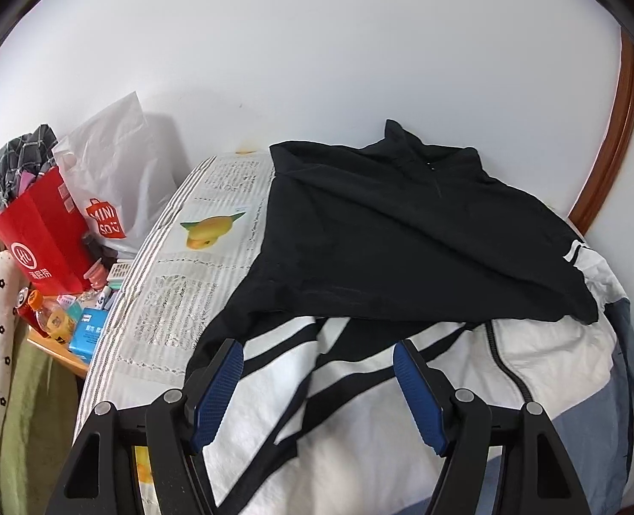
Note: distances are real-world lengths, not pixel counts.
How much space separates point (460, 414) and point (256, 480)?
0.122m

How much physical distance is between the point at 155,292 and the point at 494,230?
0.445m

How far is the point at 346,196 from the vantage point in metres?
0.305

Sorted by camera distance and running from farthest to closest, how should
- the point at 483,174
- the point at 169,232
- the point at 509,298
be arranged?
the point at 483,174, the point at 169,232, the point at 509,298

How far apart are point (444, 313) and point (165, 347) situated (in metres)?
0.252

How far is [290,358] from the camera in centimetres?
17.4

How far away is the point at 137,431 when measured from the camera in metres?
0.052

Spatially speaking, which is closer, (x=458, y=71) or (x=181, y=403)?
(x=181, y=403)

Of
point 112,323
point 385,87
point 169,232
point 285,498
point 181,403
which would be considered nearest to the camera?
point 181,403

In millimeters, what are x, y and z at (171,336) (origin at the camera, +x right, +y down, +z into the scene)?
(-127, 66, 195)

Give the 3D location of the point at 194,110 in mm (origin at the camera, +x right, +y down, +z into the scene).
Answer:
(-214, -262, 372)

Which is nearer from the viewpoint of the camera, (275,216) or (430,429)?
(430,429)

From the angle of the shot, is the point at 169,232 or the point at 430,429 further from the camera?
the point at 169,232

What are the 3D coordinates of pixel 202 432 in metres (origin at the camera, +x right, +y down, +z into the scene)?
(-0.035, 0.052, 0.060)

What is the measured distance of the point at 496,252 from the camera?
0.297 metres

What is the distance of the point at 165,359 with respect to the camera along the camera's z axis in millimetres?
180

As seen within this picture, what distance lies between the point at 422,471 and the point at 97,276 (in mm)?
592

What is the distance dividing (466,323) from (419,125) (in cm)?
34.2

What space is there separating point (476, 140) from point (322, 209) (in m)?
0.348

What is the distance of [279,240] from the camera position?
0.258m

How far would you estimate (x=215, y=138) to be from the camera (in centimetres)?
41.5

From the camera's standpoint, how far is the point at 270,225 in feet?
0.908

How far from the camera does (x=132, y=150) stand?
33.4cm
